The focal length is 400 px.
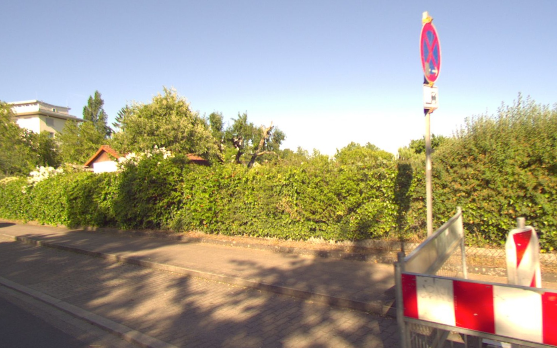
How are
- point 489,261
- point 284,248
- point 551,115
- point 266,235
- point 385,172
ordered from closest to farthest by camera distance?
point 551,115 < point 489,261 < point 385,172 < point 284,248 < point 266,235

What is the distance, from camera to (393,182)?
22.0 ft

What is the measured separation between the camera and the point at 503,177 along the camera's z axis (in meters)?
5.55

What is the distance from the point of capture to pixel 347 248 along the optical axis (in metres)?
7.17

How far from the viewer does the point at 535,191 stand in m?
5.35

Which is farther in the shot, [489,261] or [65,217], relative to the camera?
[65,217]

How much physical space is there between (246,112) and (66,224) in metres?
10.7

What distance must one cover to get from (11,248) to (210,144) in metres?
6.92

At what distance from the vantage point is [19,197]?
1784 centimetres

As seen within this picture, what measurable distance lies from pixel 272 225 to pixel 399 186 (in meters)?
2.94

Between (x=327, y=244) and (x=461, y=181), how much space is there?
2.70 m

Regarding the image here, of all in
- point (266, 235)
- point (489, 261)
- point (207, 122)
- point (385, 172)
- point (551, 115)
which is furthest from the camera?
point (207, 122)

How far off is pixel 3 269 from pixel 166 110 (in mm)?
8193

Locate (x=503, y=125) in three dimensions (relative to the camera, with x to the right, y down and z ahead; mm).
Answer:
(3227, -666, 5752)

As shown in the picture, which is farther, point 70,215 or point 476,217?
point 70,215

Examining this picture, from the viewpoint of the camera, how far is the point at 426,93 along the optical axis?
13.4 ft

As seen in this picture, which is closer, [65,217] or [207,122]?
[65,217]

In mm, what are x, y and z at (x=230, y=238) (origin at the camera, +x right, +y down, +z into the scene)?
(-1104, 1460, 9224)

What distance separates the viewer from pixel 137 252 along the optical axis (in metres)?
8.89

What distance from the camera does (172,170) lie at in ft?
34.0

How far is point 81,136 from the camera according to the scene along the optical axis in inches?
2747

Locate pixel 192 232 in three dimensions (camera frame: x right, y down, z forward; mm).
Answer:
(-2249, 1473, 10409)

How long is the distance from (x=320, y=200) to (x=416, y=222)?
1781 millimetres
